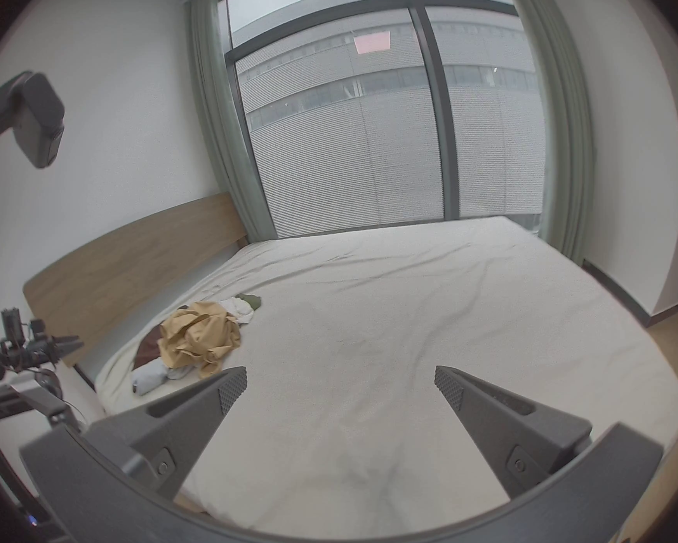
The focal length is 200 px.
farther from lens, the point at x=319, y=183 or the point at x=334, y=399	the point at x=319, y=183
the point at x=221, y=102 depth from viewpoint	40.7 in
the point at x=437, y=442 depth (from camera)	9.8 in
